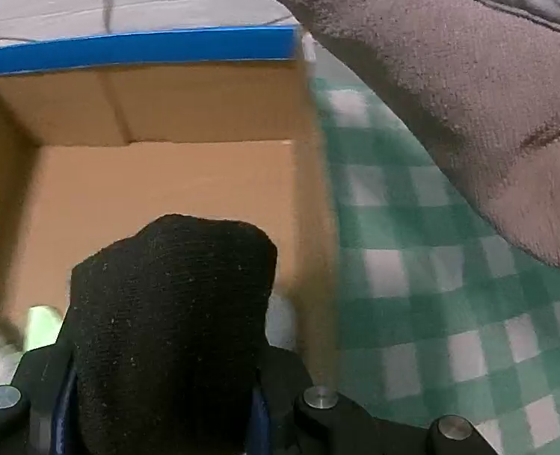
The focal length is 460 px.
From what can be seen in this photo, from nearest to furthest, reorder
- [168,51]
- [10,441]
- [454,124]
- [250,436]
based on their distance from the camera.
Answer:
1. [10,441]
2. [250,436]
3. [454,124]
4. [168,51]

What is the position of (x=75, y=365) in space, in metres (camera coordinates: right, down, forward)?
(-0.039, 0.028, 0.082)

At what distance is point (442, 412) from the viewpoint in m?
0.278

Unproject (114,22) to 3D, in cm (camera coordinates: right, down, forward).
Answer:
(-32.0, -41.6, 81.7)

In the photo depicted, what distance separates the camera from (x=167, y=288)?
8.9 cm

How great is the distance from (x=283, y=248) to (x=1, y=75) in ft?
0.740

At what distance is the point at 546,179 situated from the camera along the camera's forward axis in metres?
0.113

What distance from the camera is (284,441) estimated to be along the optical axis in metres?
0.078

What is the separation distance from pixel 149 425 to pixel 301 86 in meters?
0.211

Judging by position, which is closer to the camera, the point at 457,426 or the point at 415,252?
the point at 457,426

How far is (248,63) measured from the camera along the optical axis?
0.262 m

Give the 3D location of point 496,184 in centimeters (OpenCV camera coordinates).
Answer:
(6.3, -1.1, 12.2)

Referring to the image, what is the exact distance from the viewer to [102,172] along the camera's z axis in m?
0.324

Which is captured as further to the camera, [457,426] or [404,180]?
[404,180]

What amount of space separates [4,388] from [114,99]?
0.257 m

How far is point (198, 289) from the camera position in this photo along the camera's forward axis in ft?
0.302

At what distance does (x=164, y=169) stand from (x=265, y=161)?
0.247ft

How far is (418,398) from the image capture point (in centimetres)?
27.8

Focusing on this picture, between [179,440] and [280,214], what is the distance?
243 millimetres

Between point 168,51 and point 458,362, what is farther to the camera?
point 458,362

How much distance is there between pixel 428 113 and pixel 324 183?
0.279 feet

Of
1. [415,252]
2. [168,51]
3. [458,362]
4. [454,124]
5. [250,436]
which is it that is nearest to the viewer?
[250,436]

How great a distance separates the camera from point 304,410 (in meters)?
0.082
